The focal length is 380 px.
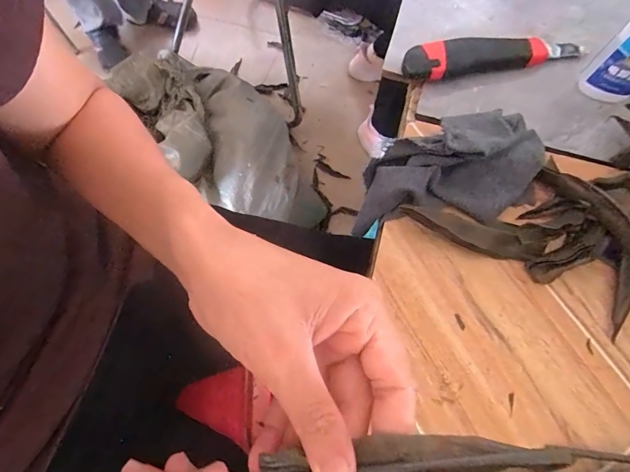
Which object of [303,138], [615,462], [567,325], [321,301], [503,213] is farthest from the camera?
[303,138]

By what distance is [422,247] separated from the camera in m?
0.301

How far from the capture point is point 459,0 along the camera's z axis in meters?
0.394

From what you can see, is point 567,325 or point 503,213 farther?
point 503,213

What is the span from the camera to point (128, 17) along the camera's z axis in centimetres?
116.2

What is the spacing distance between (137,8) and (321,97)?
0.671m

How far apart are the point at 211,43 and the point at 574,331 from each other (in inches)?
54.73

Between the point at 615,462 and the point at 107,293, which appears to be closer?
the point at 615,462

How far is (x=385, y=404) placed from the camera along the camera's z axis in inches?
6.15

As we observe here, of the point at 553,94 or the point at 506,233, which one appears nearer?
the point at 506,233

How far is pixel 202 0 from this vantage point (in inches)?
49.31

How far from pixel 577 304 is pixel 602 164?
0.437 ft

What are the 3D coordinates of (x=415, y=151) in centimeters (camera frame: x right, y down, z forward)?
(7.8, -6.6, 29.8)

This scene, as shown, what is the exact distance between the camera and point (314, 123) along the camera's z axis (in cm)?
111.8

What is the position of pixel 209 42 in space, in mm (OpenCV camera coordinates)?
(-383, -700, 1302)

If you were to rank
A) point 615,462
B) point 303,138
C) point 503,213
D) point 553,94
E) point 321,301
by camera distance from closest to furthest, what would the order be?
point 321,301 → point 615,462 → point 503,213 → point 553,94 → point 303,138

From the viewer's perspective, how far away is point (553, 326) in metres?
0.286

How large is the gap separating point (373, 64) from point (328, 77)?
0.158m

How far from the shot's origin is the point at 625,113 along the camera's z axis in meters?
0.343

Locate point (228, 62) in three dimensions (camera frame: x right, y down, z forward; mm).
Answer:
(-317, -629, 1315)

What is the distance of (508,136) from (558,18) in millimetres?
200

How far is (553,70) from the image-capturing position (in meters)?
0.375

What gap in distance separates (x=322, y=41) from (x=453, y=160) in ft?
3.579
